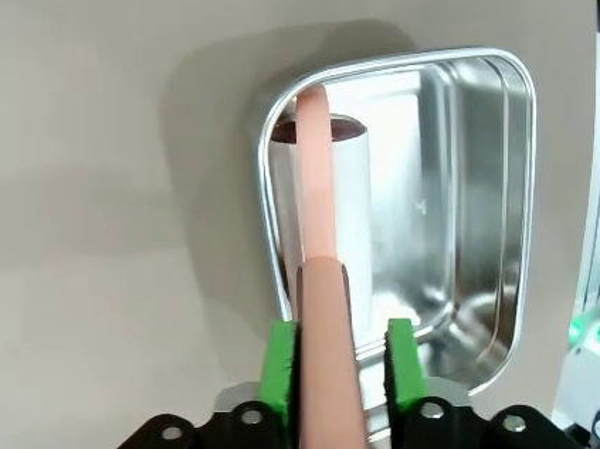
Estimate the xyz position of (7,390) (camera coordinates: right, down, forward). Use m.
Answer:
(-0.150, 0.084, 0.224)

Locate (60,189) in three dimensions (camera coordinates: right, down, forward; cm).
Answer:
(-10.2, -1.5, 20.3)

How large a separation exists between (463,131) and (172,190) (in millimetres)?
145

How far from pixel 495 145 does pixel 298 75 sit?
3.91 inches

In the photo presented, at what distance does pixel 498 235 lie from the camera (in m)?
0.250

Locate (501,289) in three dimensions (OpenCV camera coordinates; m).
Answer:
(0.107, 0.035, 0.260)

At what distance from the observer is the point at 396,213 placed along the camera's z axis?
26.6 centimetres

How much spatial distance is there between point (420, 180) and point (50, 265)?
18.7 cm

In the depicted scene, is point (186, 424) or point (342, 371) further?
point (342, 371)

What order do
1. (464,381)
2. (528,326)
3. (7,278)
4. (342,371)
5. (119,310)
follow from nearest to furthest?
(342,371), (7,278), (119,310), (464,381), (528,326)

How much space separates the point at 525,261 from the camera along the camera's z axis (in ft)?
0.777

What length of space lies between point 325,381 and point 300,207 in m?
0.075

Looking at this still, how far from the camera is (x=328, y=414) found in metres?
0.111

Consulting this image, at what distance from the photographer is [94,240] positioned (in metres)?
0.216

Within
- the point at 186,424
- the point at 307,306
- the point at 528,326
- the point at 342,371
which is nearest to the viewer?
the point at 186,424

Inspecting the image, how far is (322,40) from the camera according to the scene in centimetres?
21.9

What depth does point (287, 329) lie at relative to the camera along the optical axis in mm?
140

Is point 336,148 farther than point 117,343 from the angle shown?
No

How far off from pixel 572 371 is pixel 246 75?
24.02 inches

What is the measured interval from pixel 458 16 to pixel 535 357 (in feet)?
0.881

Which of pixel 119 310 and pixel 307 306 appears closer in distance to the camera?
pixel 307 306

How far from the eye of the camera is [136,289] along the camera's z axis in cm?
23.2

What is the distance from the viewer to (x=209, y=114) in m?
0.215
